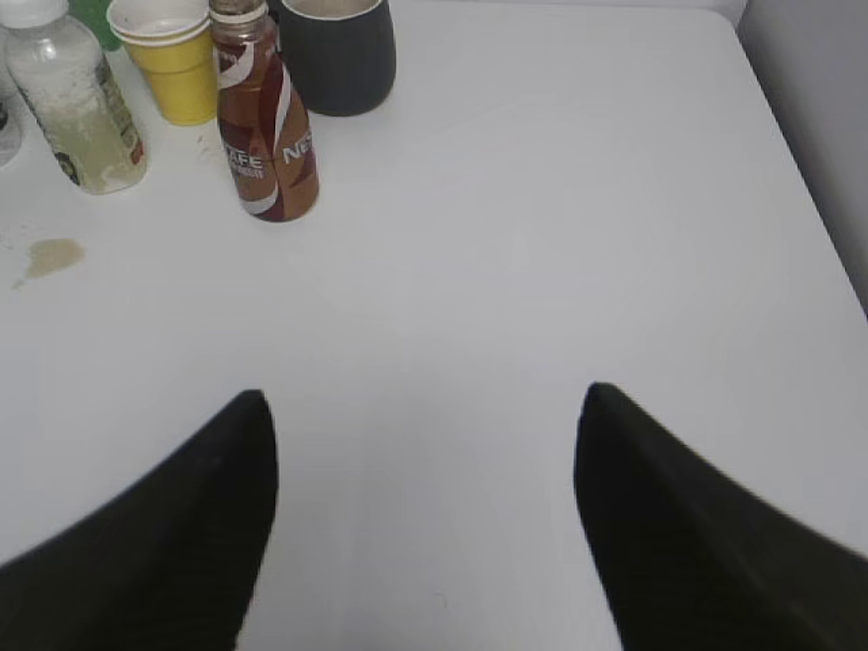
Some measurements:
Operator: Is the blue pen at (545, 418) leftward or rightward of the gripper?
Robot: Not visible
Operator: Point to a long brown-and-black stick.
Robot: Long brown-and-black stick not found
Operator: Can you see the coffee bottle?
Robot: Yes
